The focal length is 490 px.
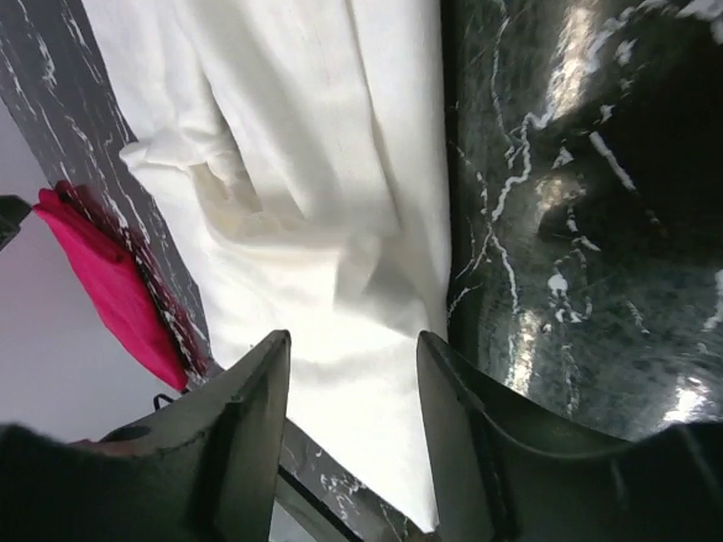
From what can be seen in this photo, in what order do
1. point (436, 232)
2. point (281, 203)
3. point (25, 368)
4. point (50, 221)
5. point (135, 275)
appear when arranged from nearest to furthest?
1. point (436, 232)
2. point (281, 203)
3. point (135, 275)
4. point (50, 221)
5. point (25, 368)

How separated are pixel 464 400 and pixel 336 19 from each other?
0.12 metres

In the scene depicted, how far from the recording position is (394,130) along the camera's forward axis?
6.11 inches

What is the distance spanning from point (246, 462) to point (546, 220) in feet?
0.35

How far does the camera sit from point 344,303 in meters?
0.20

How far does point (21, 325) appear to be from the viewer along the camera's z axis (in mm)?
709

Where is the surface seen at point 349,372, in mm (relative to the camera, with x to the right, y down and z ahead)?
(-6, 49, 235)

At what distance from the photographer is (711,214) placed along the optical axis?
112 millimetres

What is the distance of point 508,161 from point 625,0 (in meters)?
0.05

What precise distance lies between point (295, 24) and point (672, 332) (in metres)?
0.15

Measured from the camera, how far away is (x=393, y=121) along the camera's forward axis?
0.15 metres

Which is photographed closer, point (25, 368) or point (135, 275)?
point (135, 275)

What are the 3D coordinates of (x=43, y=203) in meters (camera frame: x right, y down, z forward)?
(-0.405, -0.087, 0.609)

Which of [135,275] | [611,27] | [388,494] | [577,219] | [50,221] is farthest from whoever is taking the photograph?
[50,221]

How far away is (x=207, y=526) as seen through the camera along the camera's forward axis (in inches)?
2.76

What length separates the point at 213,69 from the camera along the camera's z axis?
0.18m

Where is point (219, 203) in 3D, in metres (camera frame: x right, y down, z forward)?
(-0.070, -0.034, 0.239)

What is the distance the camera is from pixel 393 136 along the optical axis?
157mm

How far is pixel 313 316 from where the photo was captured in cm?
23.2

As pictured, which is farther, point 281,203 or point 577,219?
point 281,203

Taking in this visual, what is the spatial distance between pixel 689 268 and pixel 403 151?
87mm

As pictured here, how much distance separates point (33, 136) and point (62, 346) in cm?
36.9

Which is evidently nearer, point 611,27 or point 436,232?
point 611,27
